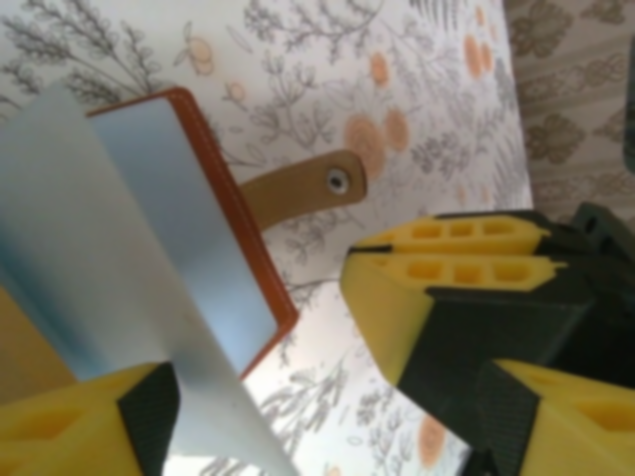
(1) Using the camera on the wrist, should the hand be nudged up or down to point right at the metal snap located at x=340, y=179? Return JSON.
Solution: {"value": "up"}
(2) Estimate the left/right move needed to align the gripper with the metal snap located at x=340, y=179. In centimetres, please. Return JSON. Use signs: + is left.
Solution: {"left_cm": -0.5}
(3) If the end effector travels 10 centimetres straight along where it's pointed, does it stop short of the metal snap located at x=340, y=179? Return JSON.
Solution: {"value": false}
